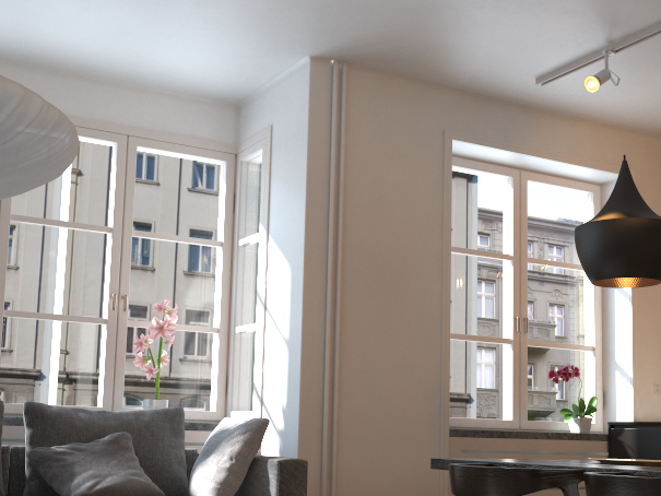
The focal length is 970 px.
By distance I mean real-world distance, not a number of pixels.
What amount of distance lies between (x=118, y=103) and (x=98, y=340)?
165 ft

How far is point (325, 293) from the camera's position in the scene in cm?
512

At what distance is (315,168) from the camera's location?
5212mm

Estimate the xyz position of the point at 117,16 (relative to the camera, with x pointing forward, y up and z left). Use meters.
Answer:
(4.87, 1.14, 1.06)

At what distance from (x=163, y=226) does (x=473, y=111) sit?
51.2 m

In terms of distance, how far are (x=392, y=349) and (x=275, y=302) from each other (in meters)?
0.69

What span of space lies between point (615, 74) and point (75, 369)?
51.7 metres

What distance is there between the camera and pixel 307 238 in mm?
5123

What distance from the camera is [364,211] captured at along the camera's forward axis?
5321 millimetres

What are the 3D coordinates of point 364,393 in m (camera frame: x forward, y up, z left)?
(5.14, -0.78, -0.18)

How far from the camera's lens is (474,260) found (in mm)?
54548

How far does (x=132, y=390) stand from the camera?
53.8 meters

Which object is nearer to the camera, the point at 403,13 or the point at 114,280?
the point at 403,13

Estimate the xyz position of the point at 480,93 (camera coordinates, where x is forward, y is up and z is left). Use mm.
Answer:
(5784, 912, -886)

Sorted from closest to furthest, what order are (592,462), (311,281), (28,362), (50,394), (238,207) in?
1. (592,462)
2. (311,281)
3. (238,207)
4. (50,394)
5. (28,362)

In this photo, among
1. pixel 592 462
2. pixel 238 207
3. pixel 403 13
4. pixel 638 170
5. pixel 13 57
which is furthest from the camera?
pixel 638 170

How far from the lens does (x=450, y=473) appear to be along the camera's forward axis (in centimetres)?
344

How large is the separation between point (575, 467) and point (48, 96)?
369cm

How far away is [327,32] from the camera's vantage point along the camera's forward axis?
4.98m

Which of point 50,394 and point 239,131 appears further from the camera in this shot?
point 50,394

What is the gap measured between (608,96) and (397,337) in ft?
6.37

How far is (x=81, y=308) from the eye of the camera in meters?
54.5

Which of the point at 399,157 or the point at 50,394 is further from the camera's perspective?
the point at 50,394
